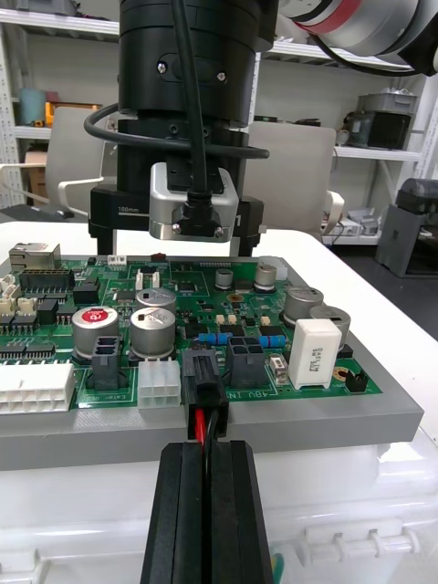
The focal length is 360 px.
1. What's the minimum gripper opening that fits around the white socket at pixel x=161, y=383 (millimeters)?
approx. 14 mm
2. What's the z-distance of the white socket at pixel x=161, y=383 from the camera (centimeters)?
approx. 11.7 cm
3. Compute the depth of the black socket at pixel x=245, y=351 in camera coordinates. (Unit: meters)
approx. 0.131 m
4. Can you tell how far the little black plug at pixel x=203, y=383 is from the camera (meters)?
approx. 0.115 m
